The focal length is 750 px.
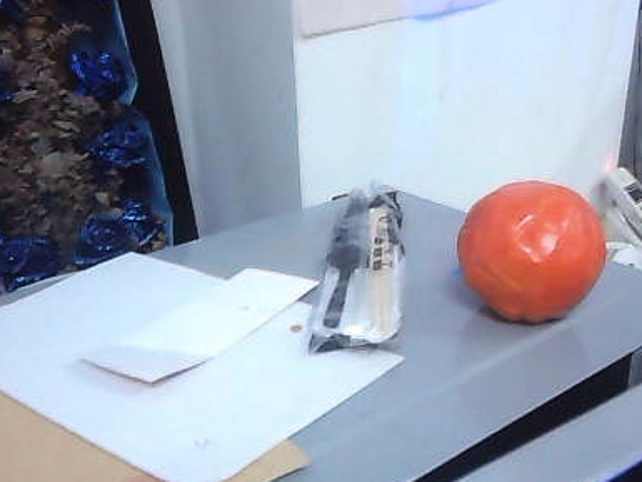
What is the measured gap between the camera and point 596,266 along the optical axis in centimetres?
38.8

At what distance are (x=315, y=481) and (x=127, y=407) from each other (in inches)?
3.86

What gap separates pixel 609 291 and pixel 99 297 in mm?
298

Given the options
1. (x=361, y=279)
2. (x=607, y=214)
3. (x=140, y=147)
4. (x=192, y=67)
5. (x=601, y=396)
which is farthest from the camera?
(x=607, y=214)

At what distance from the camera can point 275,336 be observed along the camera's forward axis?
39.6 cm

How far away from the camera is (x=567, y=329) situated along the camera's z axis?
1.321ft

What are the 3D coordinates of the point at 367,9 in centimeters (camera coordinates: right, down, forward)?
(4.4, -21.8, 71.4)

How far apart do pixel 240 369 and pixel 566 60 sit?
2.433 ft

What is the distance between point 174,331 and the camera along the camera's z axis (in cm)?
40.4

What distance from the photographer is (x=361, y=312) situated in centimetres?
40.7

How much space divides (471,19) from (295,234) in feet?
1.332

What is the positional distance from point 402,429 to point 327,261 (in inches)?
6.65

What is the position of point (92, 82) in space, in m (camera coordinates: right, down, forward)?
(-0.193, -0.134, 0.645)

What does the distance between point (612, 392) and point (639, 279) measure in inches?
3.82

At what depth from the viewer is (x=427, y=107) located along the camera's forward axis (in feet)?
2.661

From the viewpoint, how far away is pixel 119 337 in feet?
1.307

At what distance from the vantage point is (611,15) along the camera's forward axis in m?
0.985

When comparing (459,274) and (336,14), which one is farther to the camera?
(336,14)

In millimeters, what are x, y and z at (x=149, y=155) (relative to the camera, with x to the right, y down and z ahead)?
(-150, -74, 665)

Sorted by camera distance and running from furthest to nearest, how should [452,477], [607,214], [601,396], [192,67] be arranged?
[607,214]
[192,67]
[601,396]
[452,477]

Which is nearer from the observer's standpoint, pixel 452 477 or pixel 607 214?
pixel 452 477

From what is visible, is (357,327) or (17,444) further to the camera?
(357,327)

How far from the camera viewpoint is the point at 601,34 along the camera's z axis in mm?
984
